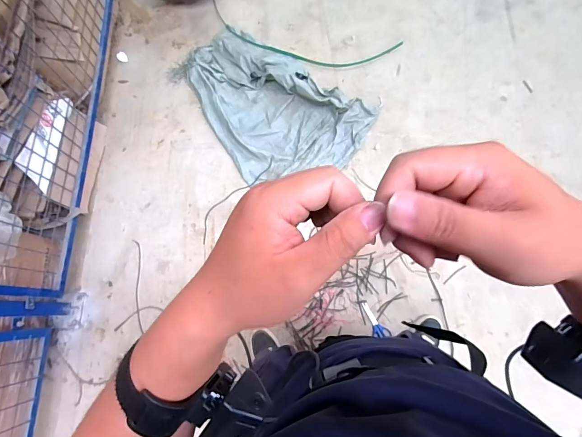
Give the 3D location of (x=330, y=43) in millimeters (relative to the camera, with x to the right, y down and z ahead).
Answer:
(189, -843, 1666)

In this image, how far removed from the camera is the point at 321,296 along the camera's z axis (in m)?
1.350

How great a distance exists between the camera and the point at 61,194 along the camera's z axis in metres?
1.286

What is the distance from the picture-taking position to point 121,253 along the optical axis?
1418 millimetres

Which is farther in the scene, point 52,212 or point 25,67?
point 52,212

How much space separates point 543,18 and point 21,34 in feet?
7.212

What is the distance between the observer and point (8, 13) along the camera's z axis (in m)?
1.035

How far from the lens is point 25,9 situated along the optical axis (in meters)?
1.102

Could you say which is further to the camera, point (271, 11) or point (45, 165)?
point (271, 11)

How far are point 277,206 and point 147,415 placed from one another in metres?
0.161

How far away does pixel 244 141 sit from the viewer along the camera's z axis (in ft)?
4.970

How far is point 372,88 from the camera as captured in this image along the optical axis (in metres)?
1.589

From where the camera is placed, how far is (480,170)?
17.5cm

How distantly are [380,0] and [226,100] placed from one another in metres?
0.918

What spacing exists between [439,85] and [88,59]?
1.573m

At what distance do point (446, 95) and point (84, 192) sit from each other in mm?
1671

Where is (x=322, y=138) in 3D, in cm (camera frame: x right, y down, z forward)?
(13.5, -34.7, 150.1)

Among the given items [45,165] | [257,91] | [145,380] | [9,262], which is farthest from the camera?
[257,91]

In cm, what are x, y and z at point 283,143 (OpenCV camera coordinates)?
(-3.7, -32.8, 151.3)

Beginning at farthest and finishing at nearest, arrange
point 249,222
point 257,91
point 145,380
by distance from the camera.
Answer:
point 257,91 → point 145,380 → point 249,222

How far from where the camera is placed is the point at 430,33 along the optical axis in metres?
1.691

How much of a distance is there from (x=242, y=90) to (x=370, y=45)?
25.41 inches

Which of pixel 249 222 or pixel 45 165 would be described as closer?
pixel 249 222
